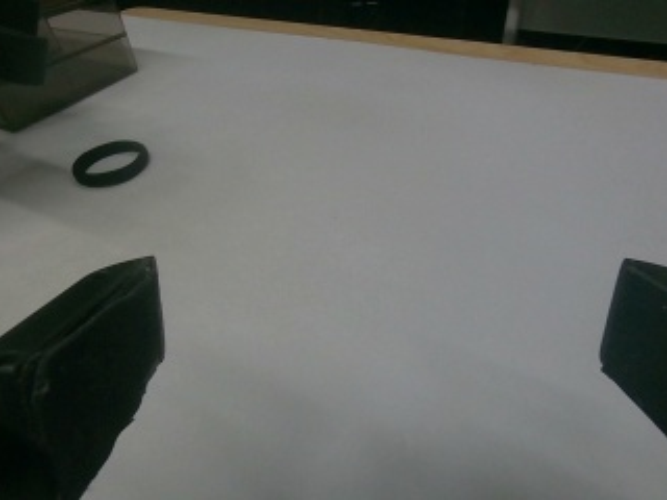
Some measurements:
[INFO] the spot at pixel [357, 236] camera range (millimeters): 239
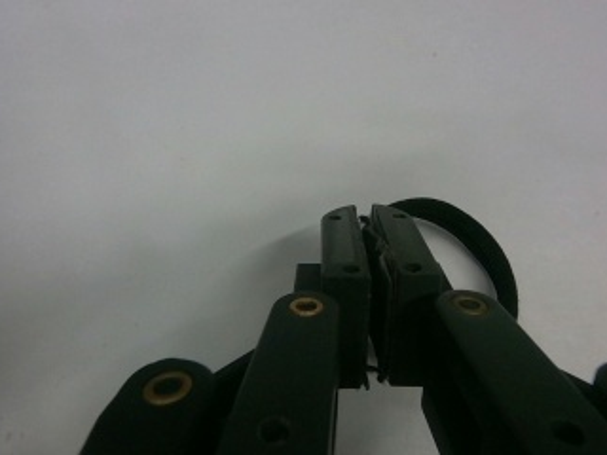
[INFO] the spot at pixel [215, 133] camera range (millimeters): 147
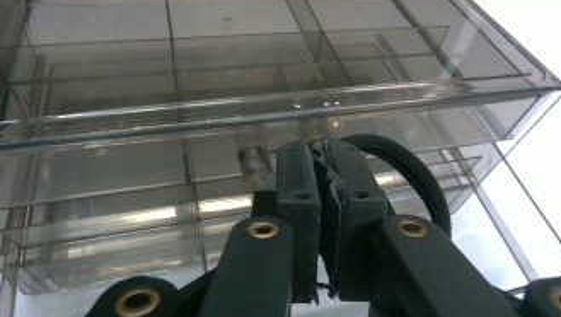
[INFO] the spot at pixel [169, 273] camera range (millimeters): 191
